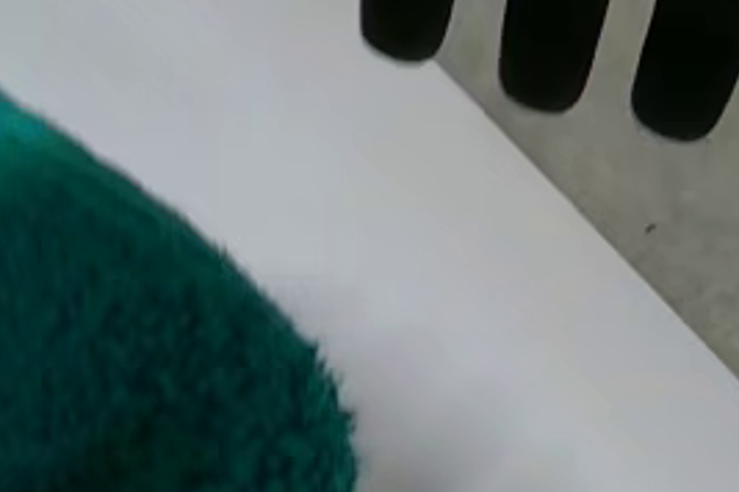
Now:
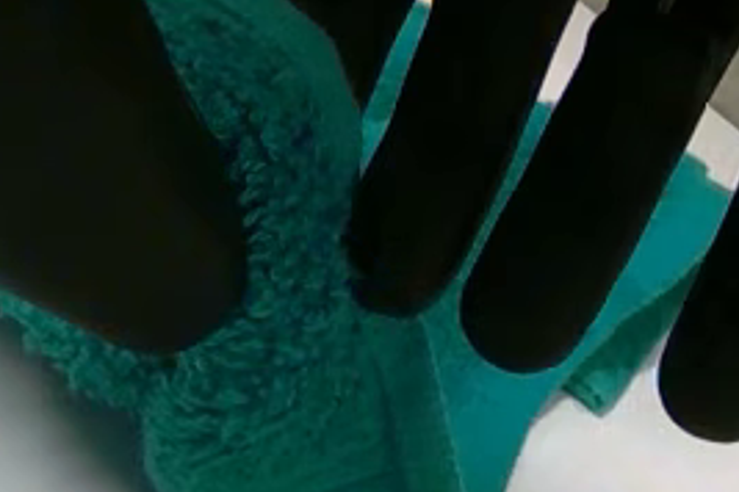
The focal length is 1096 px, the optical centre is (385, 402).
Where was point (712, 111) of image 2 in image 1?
out of view
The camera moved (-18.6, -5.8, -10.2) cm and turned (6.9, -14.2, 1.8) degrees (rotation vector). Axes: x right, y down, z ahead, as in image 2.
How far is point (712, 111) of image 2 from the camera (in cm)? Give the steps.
Same point in image 1: out of view, so can't triangulate
Depth ≈ 68.0 cm
